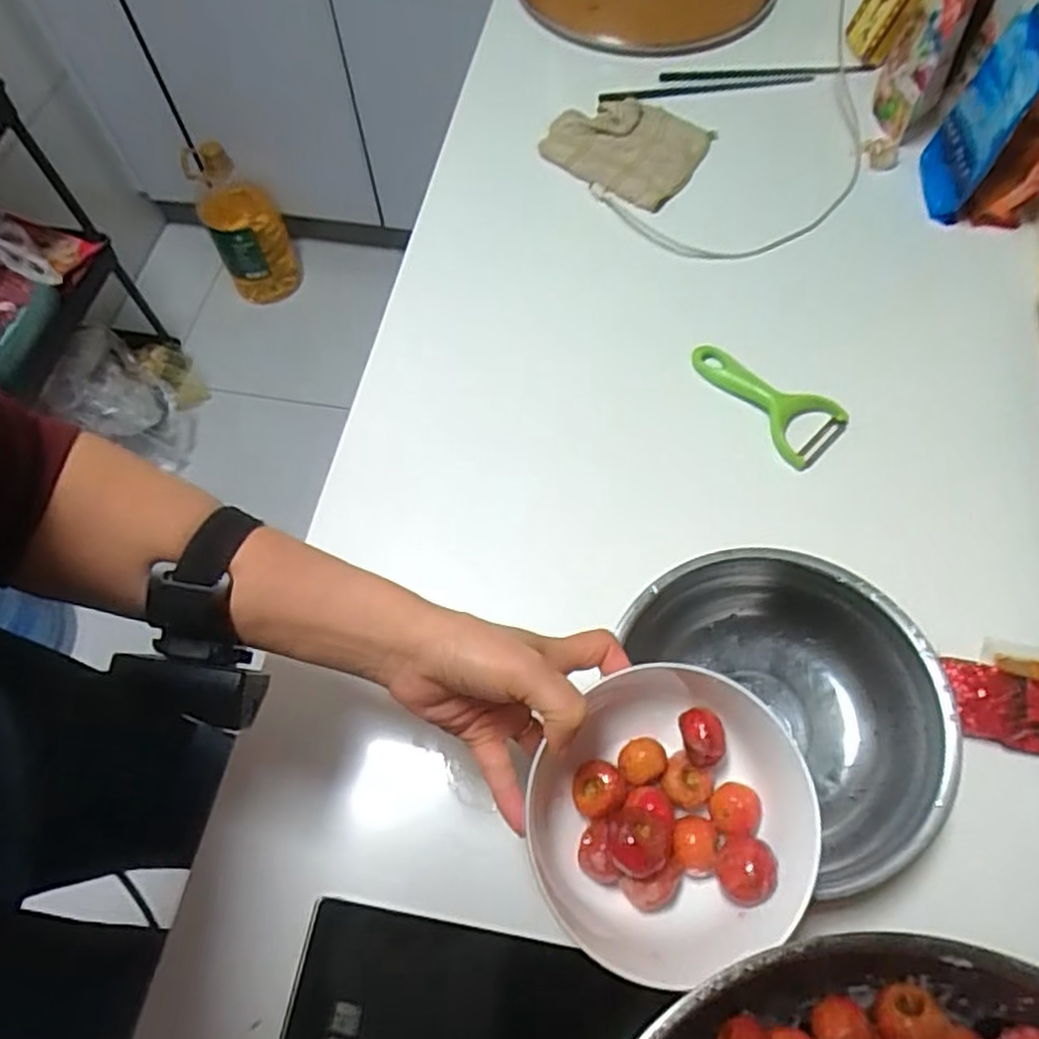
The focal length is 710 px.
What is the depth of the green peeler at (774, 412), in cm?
58.1
